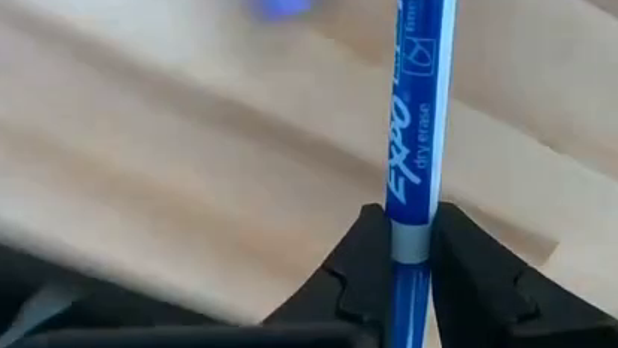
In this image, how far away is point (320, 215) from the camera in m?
0.205

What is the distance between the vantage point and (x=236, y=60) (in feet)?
0.587

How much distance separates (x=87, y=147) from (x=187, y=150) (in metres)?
0.039

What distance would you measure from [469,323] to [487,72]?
126mm

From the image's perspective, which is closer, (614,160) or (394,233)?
(394,233)

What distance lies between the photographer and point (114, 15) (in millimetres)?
177

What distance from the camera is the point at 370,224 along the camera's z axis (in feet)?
0.301

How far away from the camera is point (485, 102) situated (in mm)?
177

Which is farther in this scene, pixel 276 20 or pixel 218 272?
pixel 218 272

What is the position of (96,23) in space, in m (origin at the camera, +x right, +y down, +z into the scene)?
(-0.075, -0.054, 0.178)

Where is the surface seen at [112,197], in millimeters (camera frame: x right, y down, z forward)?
(-80, 9, 210)

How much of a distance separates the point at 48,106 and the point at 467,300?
18.0cm

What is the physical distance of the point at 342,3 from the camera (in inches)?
6.54

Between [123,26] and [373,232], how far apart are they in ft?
0.442

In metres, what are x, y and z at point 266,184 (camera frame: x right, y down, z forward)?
(-0.016, 0.004, 0.200)

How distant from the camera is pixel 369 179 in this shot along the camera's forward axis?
0.196 meters

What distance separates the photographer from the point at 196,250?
218 mm

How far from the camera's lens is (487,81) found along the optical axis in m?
0.173

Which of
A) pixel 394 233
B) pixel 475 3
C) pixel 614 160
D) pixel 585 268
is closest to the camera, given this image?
pixel 394 233

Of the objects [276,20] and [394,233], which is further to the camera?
[276,20]

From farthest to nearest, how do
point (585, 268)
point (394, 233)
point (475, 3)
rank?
1. point (585, 268)
2. point (475, 3)
3. point (394, 233)

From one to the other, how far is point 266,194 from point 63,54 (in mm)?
91
